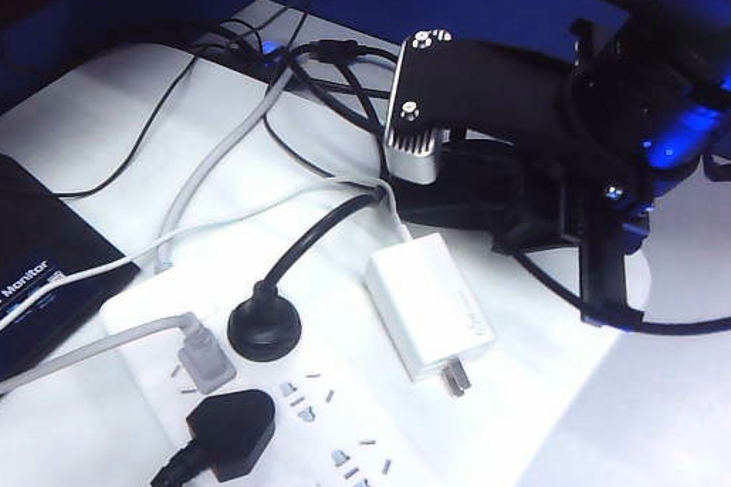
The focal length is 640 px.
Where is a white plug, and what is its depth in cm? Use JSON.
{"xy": [437, 327], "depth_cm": 32.8}
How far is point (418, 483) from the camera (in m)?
0.28
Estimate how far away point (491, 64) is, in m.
0.27
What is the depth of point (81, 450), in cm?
33.1
